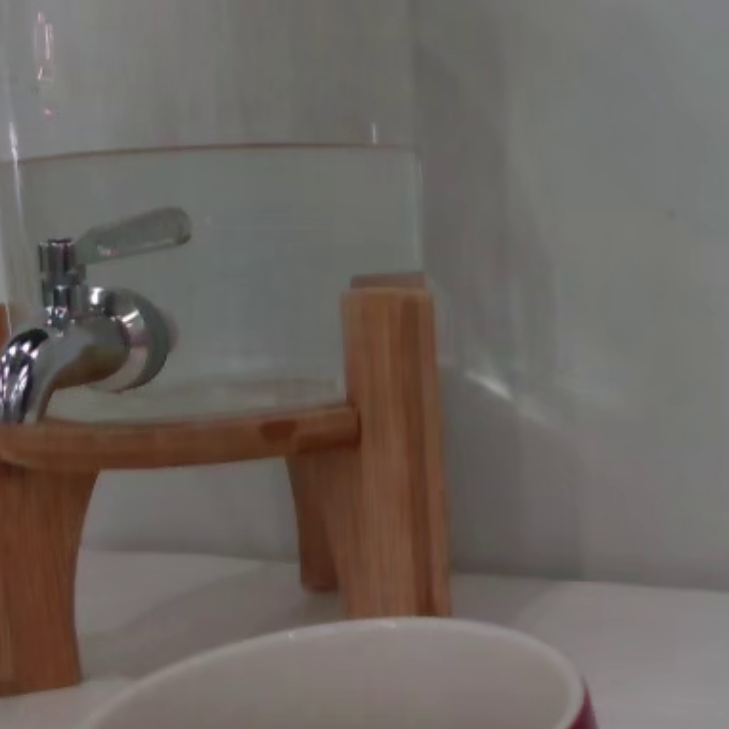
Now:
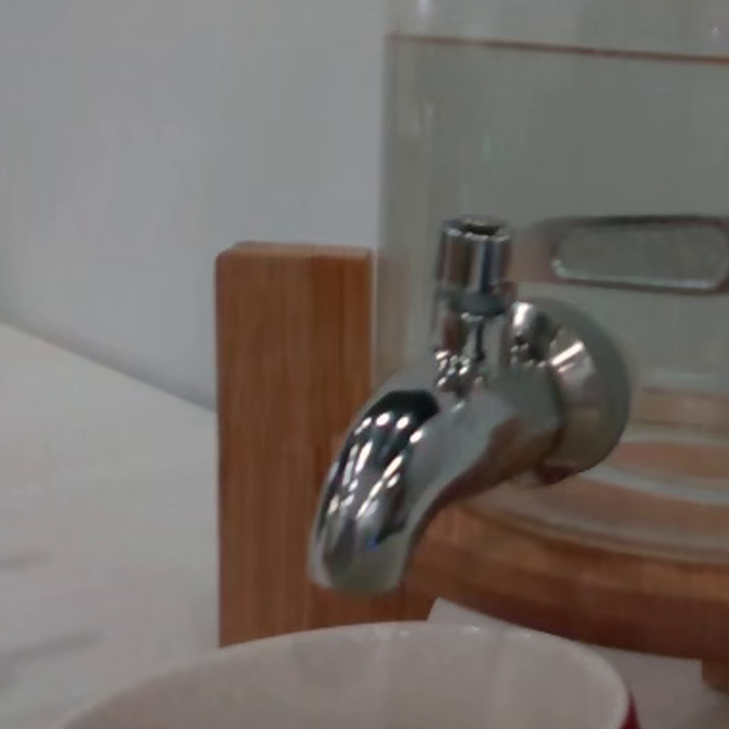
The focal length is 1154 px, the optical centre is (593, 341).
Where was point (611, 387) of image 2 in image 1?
[156, 328]
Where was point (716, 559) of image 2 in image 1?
[235, 415]
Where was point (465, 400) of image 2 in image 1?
[64, 331]
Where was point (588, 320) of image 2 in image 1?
[137, 294]
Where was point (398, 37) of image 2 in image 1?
[3, 164]
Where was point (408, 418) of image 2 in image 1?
[30, 344]
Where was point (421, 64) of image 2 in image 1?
[19, 175]
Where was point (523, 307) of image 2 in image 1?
[97, 289]
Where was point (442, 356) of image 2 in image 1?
[49, 309]
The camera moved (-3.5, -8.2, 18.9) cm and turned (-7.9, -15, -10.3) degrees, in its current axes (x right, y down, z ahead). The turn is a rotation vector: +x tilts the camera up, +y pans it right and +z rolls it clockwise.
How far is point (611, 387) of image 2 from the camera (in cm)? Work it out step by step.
Match in image 1: (156, 328)
Lens distortion: small
With the camera's turn undone = (156, 328) rotated by (7.9, 15, 10.3) degrees = (495, 125)
Disparity in y = 125 - 387 = -262 px
Pixels from centre = 125 - 341 = -216 px
Depth = (focal length * move down - pixels from centre * move ahead) / disparity = (1154 * (-8.2) - (-216) * 18.9) / (-262) = (-9462.8 - (-4082.4)) / (-262) = -5380.4 / (-262) = 20.5 cm
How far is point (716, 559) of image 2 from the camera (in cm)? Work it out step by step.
Match in image 1: (235, 415)
Lens distortion: small
With the camera's turn undone = (235, 415) rotated by (7.9, 15, 10.3) degrees = (553, 220)
Disparity in y = 220 - 559 = -339 px
Pixels from centre = 220 - 341 = -121 px
Depth = (focal length * move down - pixels from centre * move ahead) / disparity = (1154 * (-8.2) - (-121) * 18.9) / (-339) = (-9462.8 - (-2286.9)) / (-339) = -7175.9 / (-339) = 21.2 cm
